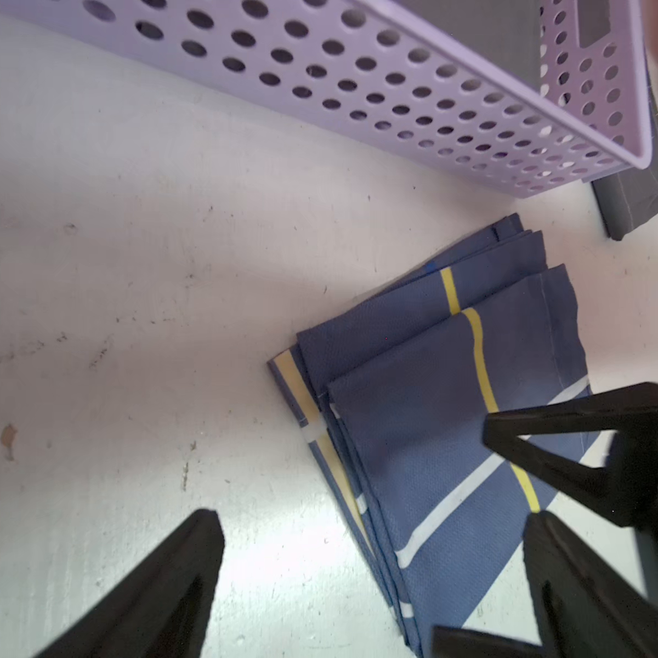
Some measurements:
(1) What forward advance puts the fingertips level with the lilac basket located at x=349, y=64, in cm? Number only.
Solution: 11.2
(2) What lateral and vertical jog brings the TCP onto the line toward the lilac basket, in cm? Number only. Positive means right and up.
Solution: -0.8, 10.8
